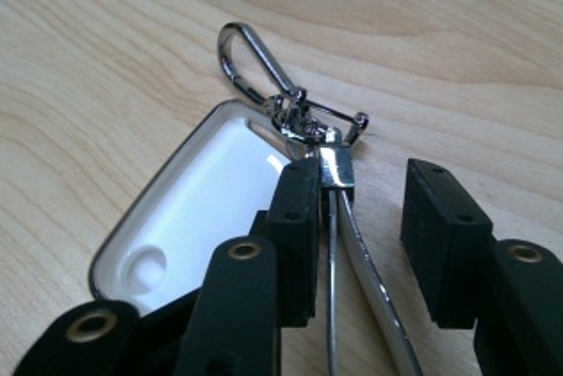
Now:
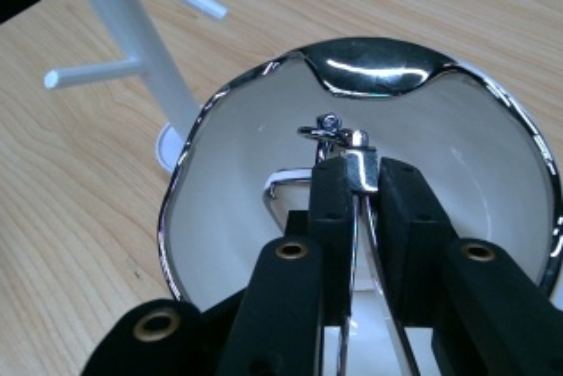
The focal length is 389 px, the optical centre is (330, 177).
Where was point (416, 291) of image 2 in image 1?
on the gripper
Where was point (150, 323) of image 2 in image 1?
on the gripper
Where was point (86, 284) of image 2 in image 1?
out of view
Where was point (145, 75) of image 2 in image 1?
out of view
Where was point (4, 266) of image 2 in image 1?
out of view
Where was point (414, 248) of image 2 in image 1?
on the gripper
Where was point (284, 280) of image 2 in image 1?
on the gripper
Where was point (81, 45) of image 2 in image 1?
out of view
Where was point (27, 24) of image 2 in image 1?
out of view
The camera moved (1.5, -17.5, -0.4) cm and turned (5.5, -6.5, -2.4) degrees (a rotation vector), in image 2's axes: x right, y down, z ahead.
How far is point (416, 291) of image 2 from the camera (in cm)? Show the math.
Same point in image 1: it moves with the camera, so can't triangulate
Depth ~ 8.0 cm
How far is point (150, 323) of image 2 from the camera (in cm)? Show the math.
Same point in image 1: it moves with the camera, so can't triangulate
Depth ~ 5.8 cm
